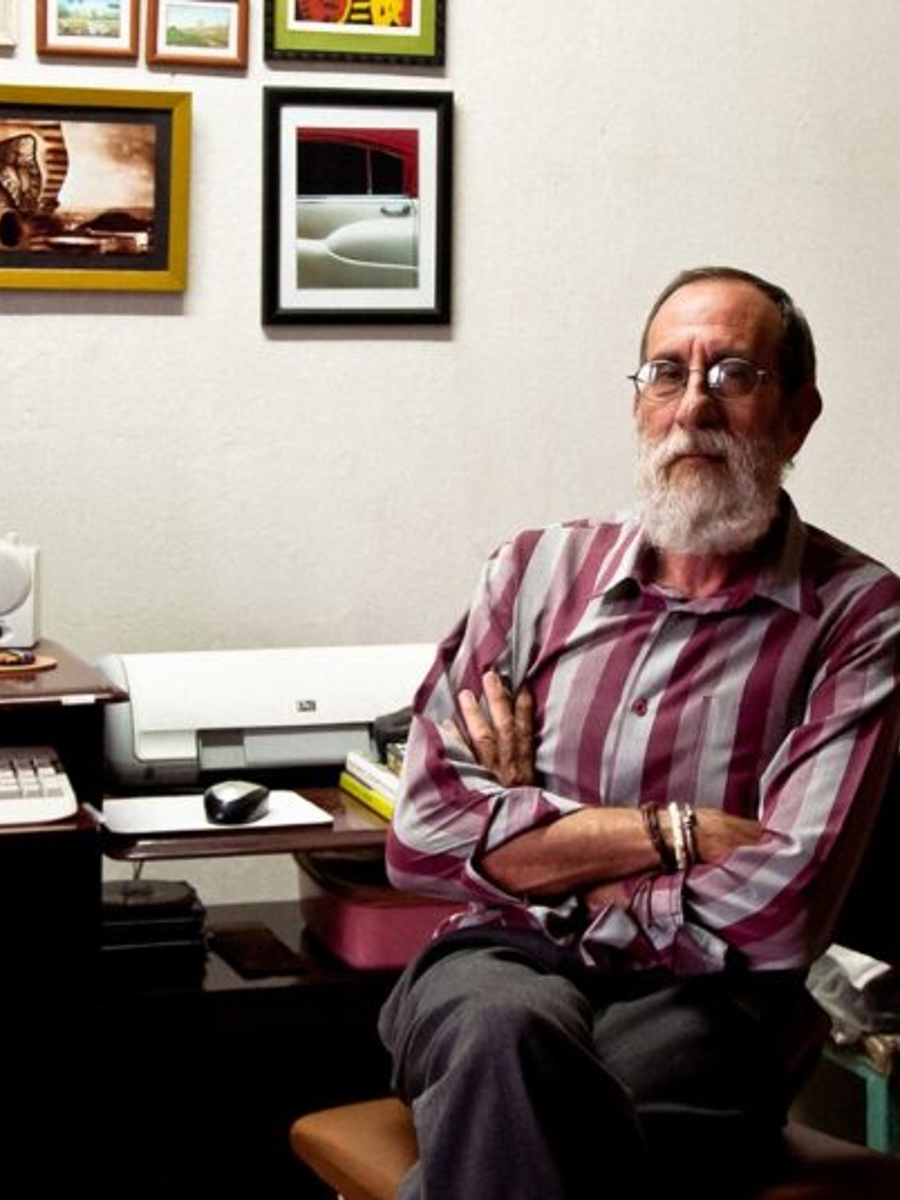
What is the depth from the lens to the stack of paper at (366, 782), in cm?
282.0
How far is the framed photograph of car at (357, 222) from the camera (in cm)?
327.0
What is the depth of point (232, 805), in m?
2.688
